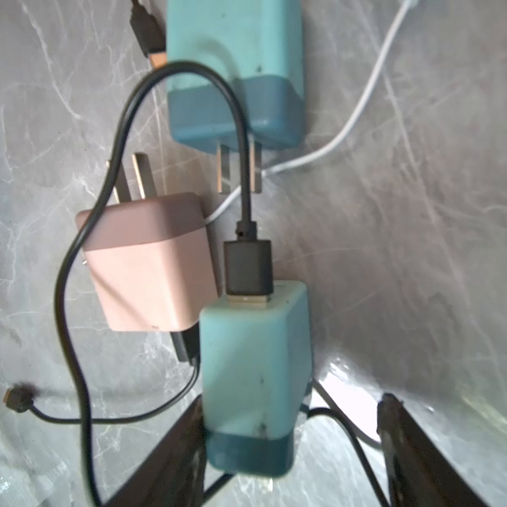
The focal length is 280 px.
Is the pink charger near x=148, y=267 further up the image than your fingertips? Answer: yes
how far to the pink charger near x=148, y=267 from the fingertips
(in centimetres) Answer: approximately 6.7 cm
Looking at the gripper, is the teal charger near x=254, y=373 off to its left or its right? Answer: left
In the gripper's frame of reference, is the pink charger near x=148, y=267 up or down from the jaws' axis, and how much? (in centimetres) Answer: 3.8 cm up
